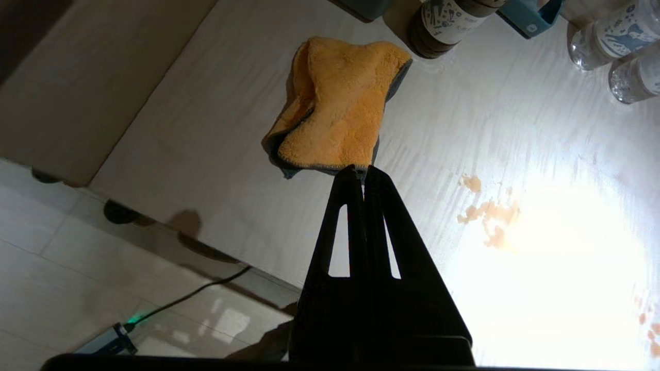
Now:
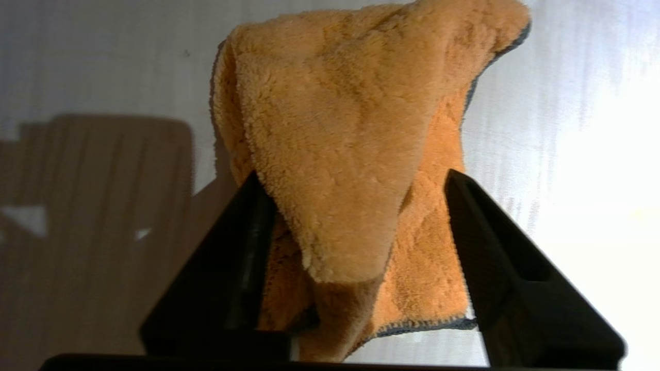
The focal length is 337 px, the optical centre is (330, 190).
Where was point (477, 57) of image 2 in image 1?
[392, 68]
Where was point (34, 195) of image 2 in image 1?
[223, 65]
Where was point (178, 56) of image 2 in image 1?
[287, 41]
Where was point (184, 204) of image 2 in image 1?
[270, 89]
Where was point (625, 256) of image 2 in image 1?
[463, 203]
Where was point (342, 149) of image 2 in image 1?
[335, 69]
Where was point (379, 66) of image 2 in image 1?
[355, 54]
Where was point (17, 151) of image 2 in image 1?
[224, 50]
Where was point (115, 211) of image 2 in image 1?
[246, 81]
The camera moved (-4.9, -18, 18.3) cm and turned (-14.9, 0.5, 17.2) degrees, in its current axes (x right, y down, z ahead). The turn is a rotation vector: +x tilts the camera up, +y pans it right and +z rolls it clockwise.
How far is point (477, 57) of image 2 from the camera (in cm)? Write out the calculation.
Same point in image 1: (392, 68)
Lens distortion: small
Corrected for the turn = (392, 68) rotated by (14.9, -0.5, -17.2) degrees = (339, -58)
Parallax in x = 339 − 477 = -138 px
Pixels from centre = 339 − 330 = 9 px
Depth = (focal length × move right − pixels from centre × move ahead) ÷ parallax = (337 × (-4.9) − 9 × 18.3) ÷ (-138) = (-1651.3 − 164.7) ÷ (-138) = -1816 ÷ (-138) = 13.2 cm
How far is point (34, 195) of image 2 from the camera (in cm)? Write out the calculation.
Same point in image 1: (223, 65)
Lens distortion: small
Corrected for the turn = (223, 65) rotated by (14.9, -0.5, -17.2) degrees = (155, -1)
Parallax in y = -1 − 195 = -196 px
Pixels from centre = -1 − 190 = -191 px
Depth = (focal length × move down − pixels from centre × move ahead) ÷ parallax = (337 × (-18) − (-191) × 18.3) ÷ (-196) = (-6066 − (-3495.3)) ÷ (-196) = -2570.7 ÷ (-196) = 13.1 cm
